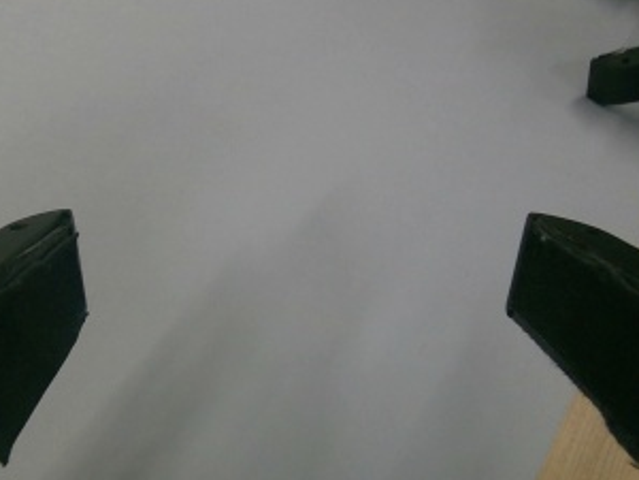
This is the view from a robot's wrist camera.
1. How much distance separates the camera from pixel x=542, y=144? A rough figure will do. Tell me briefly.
Roughly 21cm from the viewpoint.
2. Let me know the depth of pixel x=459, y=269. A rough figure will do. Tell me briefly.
That's 18cm.
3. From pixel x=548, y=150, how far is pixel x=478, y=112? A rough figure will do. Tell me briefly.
My estimate is 3cm.
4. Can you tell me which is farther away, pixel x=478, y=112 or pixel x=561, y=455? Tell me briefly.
Pixel x=478, y=112 is farther.
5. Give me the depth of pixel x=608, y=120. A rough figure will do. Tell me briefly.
Looks like 23cm.
